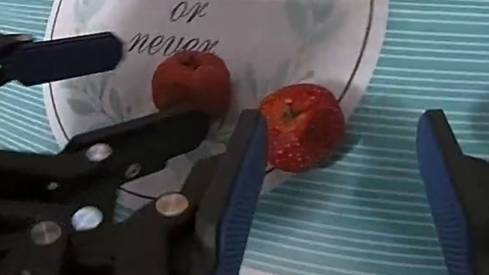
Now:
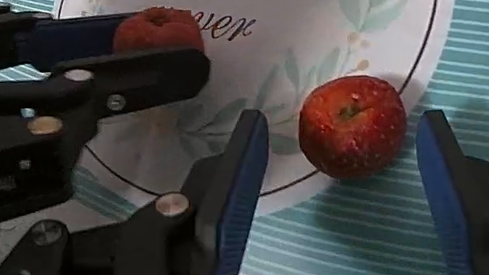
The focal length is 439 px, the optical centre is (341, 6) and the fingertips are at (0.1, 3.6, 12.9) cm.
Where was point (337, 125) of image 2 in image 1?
[281, 126]
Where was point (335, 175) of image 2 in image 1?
[286, 169]
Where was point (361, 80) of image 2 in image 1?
[302, 87]
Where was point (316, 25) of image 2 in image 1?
[270, 42]
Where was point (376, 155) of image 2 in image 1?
[316, 150]
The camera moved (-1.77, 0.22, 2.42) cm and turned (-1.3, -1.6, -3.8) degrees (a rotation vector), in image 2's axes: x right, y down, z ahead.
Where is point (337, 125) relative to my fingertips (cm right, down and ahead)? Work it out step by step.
In image 1: (281, 126)
Lens distortion: small
Without the rotation = (281, 126) rotated by (1.3, 1.6, 3.8) degrees = (286, 111)
Parallax in x = 286 − 337 = -51 px
Pixels from centre = 286 − 341 = -55 px
Depth = (focal length × move right − pixels from centre × move ahead) ÷ parallax = (439 × (-1.77) − (-55) × 2.42) ÷ (-51) = (-777.03 − (-133.1)) ÷ (-51) = -643.93 ÷ (-51) = 12.6 cm
Right of the camera = (x − centre x) × depth ÷ focal length = (337 − 341) × 12.6 ÷ 439 = -0.1 cm
Down from the camera = (y − centre y) × depth ÷ focal length = (125 − 6) × 12.6 ÷ 439 = 3.4 cm
Offset = (right, down, depth) − fingertips = (-0.1, 3.4, 12.6) − (0.1, 3.6, 12.9) = (-0.2, -0.2, -0.3) cm
Is that point where the fingertips would close? yes
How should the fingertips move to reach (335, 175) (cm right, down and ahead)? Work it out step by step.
In image 1: (286, 169)
Lens distortion: too large to triangulate
Depth by eye ≈ 13.0 cm
Right of the camera ≈ -0.2 cm
Down from the camera ≈ 5.3 cm
Offset = (right, down, depth) − fingertips = (-0.2, 5.3, 13.0) − (0.1, 3.6, 12.9) = (-0.3, 1.7, 0.1) cm
Is that point where the fingertips would close? maybe
